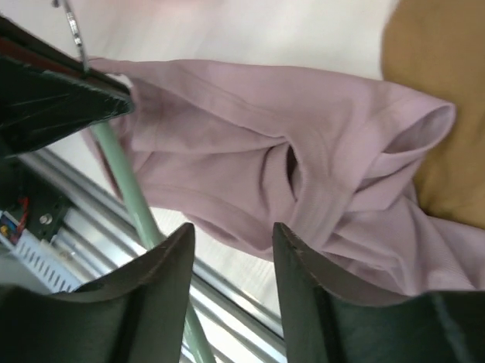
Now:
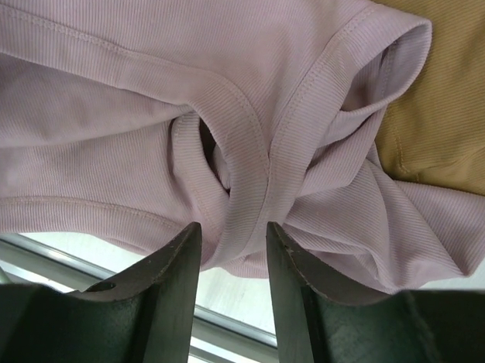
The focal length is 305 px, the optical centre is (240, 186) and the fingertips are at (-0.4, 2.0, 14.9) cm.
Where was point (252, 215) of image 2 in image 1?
[310, 221]
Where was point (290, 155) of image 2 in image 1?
[344, 179]
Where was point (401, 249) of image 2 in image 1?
[426, 265]
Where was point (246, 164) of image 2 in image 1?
[313, 181]
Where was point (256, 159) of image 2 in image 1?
[320, 179]
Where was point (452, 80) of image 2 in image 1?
[471, 143]
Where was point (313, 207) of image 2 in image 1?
[356, 222]
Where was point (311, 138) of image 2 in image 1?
[360, 168]
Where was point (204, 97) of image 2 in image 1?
[294, 134]
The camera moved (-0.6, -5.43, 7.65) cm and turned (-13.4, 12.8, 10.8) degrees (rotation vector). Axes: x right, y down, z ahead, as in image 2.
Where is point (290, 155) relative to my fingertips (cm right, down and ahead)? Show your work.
Same point in image 1: (344, 179)
Lens distortion: small
Corrected for the turn = (344, 179) rotated by (13.4, -12.8, -10.8) degrees = (265, 95)
Parallax in y = 95 − 155 = -60 px
Pixels from centre = 95 − 186 = -91 px
Depth = (focal length × move down − pixels from centre × move ahead) / parallax = (305 × (-5.43) − (-91) × 7.65) / (-60) = (-1656.15 − (-696.15)) / (-60) = -960 / (-60) = 16.0 cm
Right of the camera = (x − centre x) × depth / focal length = (290 − 240) × 16.0 / 305 = 2.6 cm
Down from the camera = (y − centre y) × depth / focal length = (155 − 186) × 16.0 / 305 = -1.6 cm
Offset = (right, down, depth) − fingertips = (2.6, -1.6, 16.0) − (-0.4, 2.0, 14.9) = (3.0, -3.6, 1.1) cm
Would the fingertips close on that exact spot? no
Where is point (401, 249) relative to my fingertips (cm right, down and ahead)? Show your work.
Same point in image 1: (426, 265)
Lens distortion: small
Corrected for the turn = (426, 265) rotated by (13.4, -12.8, -10.8) degrees = (344, 162)
Parallax in y = 162 − 249 = -87 px
Pixels from centre = 162 − 186 = -24 px
Depth = (focal length × move down − pixels from centre × move ahead) / parallax = (305 × (-5.43) − (-24) × 7.65) / (-87) = (-1656.15 − (-183.6)) / (-87) = -1472.55 / (-87) = 16.9 cm
Right of the camera ≈ 9.0 cm
Down from the camera ≈ 3.6 cm
Offset = (right, down, depth) − fingertips = (9.0, 3.6, 16.9) − (-0.4, 2.0, 14.9) = (9.4, 1.6, 2.0) cm
Would the fingertips close on that exact spot? no
